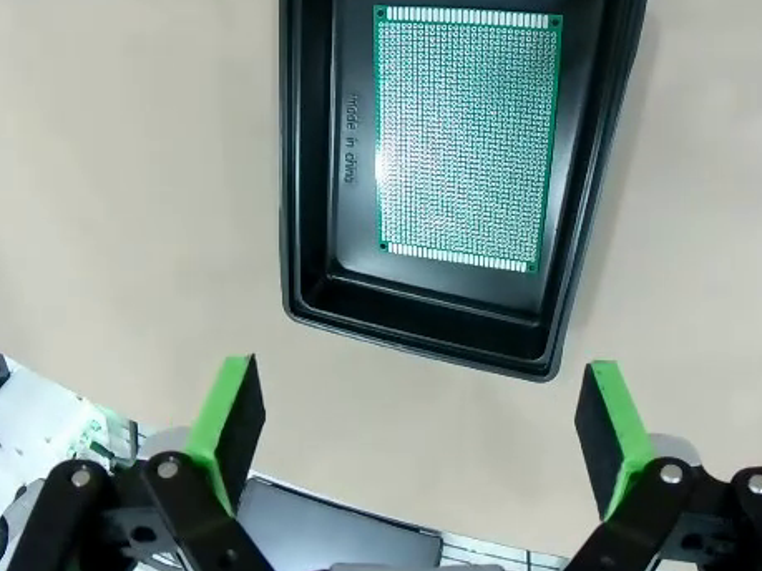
Before I do anything, I need to know how wide the dotted board is. Answer in meters. No need to be exact.
0.08 meters

Can you tell how far the dotted board is from the camera (meters)? No need to be exact.
0.25 meters

